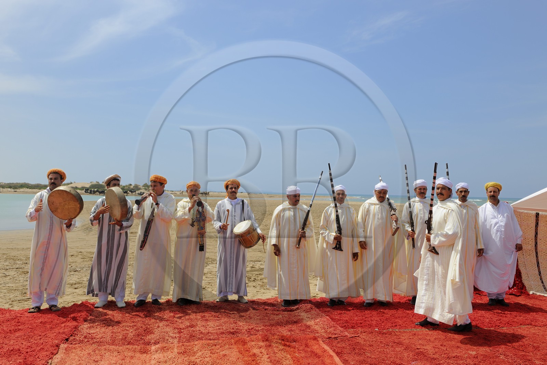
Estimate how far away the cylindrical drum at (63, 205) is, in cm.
570.0
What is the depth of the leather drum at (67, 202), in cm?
570.0
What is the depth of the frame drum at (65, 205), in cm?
570.0
